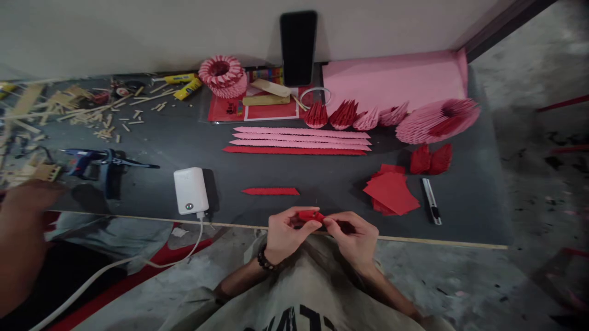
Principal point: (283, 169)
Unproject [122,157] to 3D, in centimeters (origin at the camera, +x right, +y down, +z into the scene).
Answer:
(-49.9, -4.9, 45.2)

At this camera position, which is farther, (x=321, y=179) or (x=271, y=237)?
(x=321, y=179)

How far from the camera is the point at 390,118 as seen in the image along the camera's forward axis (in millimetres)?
316

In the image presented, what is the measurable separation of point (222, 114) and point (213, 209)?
353 mm

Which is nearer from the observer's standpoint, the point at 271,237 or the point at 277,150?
the point at 271,237

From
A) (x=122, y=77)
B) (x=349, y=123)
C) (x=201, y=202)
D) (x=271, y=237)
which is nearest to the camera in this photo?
(x=271, y=237)

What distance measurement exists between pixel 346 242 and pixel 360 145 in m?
0.275

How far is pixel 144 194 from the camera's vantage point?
43.1cm

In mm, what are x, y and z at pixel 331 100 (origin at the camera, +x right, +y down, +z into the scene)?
(128, -243, 387)

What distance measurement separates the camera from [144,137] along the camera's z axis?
449 millimetres

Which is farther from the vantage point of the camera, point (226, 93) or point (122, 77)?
point (122, 77)

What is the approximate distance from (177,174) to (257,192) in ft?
0.727

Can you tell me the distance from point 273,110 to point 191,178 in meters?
0.326

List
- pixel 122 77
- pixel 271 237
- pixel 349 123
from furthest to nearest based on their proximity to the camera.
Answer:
1. pixel 122 77
2. pixel 349 123
3. pixel 271 237

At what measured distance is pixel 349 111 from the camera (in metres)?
0.294

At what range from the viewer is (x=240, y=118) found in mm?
413

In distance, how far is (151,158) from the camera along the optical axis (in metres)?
0.435

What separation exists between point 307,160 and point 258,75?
1.204 feet

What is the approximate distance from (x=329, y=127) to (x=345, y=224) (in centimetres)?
30.0

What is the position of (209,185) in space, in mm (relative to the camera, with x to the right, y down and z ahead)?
(-200, 59, 396)

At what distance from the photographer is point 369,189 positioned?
12.62 inches

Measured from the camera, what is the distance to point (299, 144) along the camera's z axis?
1.226 feet

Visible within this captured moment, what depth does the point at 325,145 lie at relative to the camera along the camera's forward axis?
36.5 cm
